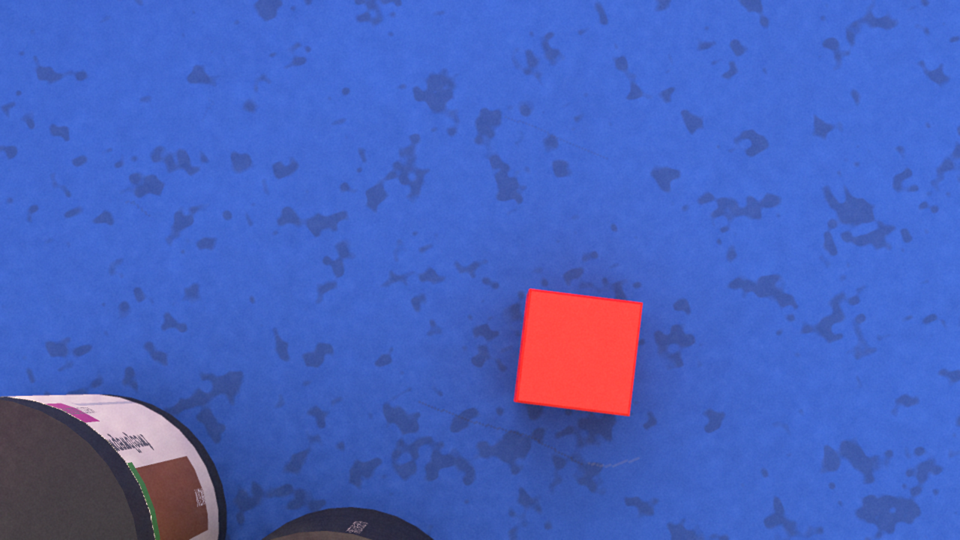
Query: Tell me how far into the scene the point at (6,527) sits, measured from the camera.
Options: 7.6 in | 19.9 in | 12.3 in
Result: 12.3 in
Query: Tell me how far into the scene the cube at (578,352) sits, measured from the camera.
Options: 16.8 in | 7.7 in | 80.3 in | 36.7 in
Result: 16.8 in
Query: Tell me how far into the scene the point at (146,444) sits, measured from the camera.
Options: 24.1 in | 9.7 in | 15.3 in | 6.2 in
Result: 15.3 in
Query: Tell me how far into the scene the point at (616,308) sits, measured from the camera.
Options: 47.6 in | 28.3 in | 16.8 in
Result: 16.8 in
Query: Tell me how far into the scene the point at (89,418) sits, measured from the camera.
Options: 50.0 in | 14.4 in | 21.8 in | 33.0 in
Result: 14.4 in
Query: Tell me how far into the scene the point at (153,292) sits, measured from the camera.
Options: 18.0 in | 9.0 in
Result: 18.0 in
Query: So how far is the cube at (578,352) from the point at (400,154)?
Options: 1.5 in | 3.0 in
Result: 3.0 in
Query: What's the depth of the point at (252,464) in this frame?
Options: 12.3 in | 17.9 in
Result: 17.9 in
